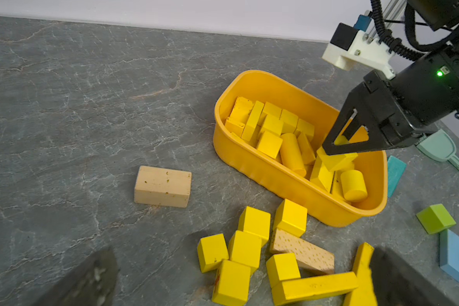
> Which side edge of the frame is the tan block at x=304, y=250 farthest from: left or right?
Options: right | left
left
> To get closer to the tan block at x=304, y=250, which way should the gripper slide sideways in the camera's view, left or right?
Options: right | left
right
